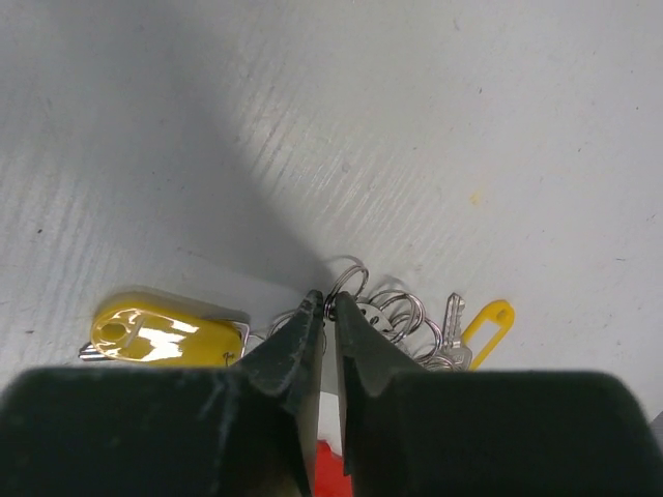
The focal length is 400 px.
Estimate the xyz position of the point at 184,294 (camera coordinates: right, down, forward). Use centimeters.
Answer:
(-4.8, 1.4, 13.0)

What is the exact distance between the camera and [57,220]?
105 millimetres

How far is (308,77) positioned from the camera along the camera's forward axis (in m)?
0.11

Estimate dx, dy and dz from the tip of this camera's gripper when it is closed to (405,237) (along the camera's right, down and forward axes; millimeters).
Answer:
(29, -23, 6)

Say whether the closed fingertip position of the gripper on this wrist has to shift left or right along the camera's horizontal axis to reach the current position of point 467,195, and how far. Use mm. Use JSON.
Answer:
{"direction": "right", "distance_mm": 54}

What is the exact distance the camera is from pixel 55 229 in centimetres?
10.6

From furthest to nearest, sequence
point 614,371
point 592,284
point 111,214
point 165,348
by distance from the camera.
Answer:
point 614,371 > point 592,284 > point 165,348 > point 111,214

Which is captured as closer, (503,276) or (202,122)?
(202,122)

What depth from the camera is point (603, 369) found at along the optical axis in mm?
295

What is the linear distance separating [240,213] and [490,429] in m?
0.10

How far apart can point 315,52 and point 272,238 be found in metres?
0.06

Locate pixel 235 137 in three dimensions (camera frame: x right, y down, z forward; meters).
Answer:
(-0.027, -0.032, 0.112)

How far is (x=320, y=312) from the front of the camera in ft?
0.41

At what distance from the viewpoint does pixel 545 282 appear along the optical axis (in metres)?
0.21

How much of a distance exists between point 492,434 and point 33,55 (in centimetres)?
11.2

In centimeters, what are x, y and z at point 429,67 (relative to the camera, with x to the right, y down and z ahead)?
(3.0, -5.7, 12.5)

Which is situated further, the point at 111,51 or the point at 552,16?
the point at 552,16

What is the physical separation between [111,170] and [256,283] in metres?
0.06

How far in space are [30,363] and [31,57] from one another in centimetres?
8.7

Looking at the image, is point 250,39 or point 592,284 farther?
point 592,284

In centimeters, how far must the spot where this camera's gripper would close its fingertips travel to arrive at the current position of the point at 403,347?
5.8

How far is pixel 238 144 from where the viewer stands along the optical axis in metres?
0.11

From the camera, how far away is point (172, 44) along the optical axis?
3.78 inches

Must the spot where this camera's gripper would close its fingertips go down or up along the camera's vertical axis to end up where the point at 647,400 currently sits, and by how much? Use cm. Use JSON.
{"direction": "down", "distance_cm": 12.0}

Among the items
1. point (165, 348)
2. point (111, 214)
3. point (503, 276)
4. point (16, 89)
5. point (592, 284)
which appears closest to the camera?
point (16, 89)

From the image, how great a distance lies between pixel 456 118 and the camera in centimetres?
13.8
